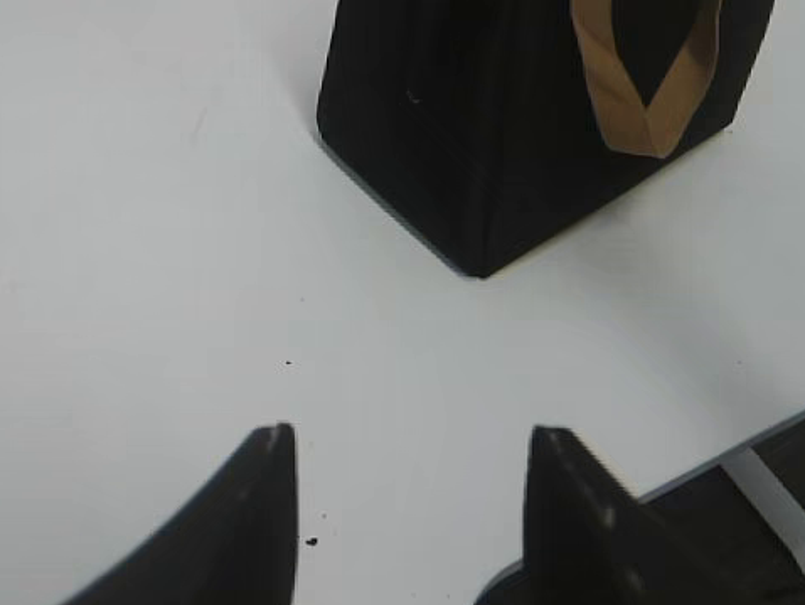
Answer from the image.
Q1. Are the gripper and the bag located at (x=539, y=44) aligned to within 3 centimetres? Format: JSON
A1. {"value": false}

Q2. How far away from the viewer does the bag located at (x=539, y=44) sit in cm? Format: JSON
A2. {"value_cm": 38.0}

